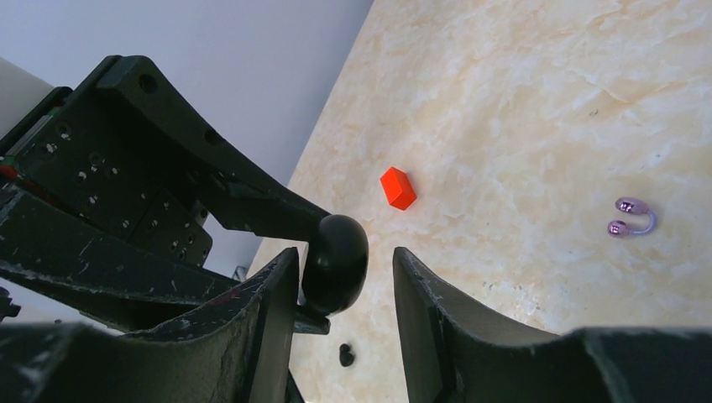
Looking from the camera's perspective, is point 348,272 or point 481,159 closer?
point 348,272

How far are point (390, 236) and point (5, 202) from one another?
1.266ft

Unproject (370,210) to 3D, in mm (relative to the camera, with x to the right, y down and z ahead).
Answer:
(20, 9, 513)

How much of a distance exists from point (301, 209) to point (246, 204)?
28 millimetres

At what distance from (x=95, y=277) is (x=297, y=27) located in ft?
2.480

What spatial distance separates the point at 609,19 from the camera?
0.325 metres

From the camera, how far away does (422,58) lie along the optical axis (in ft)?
1.771

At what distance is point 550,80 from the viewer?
352mm

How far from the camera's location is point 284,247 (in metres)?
0.698

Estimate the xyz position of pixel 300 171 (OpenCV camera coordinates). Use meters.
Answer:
(-0.116, -0.067, 0.754)

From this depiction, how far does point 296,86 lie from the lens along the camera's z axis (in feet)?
2.601

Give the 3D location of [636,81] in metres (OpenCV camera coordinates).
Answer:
(0.225, -0.099, 0.288)

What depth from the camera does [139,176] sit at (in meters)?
0.154

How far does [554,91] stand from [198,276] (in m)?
0.351

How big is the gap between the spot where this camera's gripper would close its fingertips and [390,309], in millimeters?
290

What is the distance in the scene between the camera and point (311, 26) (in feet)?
2.533

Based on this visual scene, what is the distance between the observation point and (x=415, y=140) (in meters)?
0.488

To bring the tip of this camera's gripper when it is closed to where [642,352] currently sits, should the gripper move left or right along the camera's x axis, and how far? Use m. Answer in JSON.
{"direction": "right", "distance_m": 0.030}

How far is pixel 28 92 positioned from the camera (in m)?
0.128

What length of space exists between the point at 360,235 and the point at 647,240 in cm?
22.7

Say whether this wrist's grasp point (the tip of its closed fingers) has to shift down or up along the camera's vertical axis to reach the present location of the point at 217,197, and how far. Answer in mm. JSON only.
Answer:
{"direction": "up", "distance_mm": 24}

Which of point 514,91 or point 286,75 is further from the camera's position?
point 286,75

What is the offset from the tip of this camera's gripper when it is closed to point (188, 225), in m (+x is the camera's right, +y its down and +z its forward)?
(-0.081, -0.010, 0.034)

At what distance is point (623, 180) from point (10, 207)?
1.132 feet

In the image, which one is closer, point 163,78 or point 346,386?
point 163,78

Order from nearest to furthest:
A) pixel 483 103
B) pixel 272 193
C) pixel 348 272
pixel 348 272 < pixel 272 193 < pixel 483 103

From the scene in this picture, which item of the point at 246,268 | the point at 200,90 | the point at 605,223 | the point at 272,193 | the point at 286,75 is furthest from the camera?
the point at 246,268
